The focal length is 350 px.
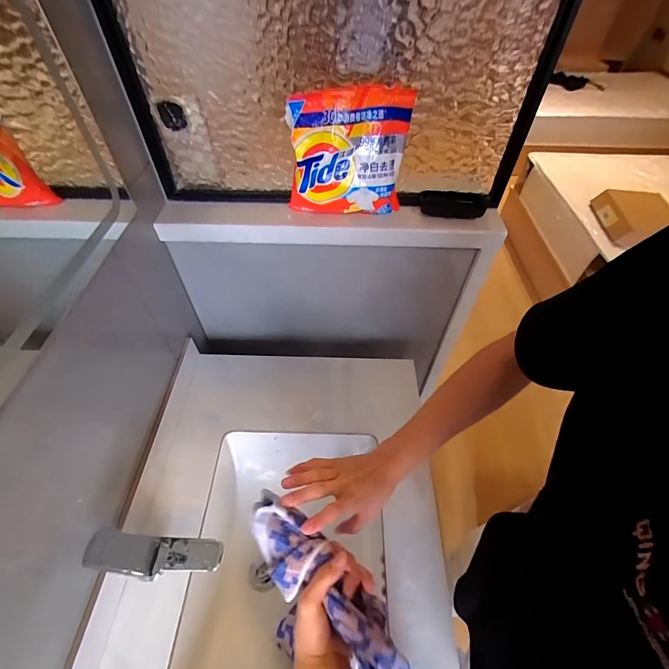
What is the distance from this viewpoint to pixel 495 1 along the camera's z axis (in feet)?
1.31

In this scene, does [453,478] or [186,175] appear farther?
[453,478]

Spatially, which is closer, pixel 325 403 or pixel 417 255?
pixel 417 255

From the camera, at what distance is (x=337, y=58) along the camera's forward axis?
0.47 meters

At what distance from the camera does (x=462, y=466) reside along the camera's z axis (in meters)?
1.43

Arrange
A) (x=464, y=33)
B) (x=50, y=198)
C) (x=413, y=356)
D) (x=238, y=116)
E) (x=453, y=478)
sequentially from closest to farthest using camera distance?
(x=464, y=33), (x=238, y=116), (x=50, y=198), (x=413, y=356), (x=453, y=478)

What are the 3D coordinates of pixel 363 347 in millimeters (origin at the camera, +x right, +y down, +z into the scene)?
(72, 33, 867)

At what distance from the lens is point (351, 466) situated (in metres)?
0.50

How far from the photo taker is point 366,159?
535 millimetres

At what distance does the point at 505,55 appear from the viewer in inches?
17.60

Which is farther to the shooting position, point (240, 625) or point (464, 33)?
point (240, 625)

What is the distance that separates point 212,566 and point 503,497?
4.402ft

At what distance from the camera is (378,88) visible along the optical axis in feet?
1.54

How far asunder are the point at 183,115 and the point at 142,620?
753mm

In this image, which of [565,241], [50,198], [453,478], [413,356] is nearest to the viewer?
[50,198]

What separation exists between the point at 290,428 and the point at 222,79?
0.58 metres

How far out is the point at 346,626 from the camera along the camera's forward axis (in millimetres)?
368

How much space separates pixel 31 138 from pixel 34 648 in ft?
2.38

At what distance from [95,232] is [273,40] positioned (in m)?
0.42

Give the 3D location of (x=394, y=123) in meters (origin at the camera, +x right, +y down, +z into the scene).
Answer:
(0.089, -0.310, 0.506)

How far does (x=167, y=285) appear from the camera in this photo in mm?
693

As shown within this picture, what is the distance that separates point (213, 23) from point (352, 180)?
0.860ft

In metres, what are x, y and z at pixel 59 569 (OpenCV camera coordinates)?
(-0.386, 0.330, 0.485)
